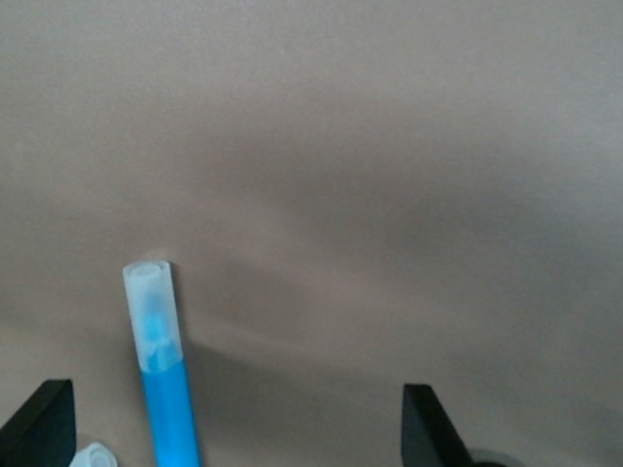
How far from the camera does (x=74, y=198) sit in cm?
18.0

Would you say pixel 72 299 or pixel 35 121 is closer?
pixel 35 121

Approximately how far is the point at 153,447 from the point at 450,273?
0.407 ft

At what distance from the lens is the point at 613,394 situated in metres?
0.203

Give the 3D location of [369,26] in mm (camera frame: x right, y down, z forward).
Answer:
(17, -61, 161)

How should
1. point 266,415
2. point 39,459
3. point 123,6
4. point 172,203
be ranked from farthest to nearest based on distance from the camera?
1. point 266,415
2. point 172,203
3. point 123,6
4. point 39,459

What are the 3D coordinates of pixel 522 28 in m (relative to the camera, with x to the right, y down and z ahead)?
(0.061, -0.060, 0.161)

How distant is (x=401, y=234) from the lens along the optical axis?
0.183 meters

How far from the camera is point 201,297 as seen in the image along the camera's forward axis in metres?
0.191

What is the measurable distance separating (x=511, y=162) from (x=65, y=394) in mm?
144

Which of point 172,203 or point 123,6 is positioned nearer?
point 123,6

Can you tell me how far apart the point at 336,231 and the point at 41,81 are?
0.344ft

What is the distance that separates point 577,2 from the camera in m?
0.159

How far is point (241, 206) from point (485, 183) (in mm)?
77

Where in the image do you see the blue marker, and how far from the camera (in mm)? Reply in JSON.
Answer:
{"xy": [163, 402], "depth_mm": 196}

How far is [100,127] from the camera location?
17.2 cm

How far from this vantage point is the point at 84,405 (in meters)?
0.207

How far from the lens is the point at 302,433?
0.210 meters
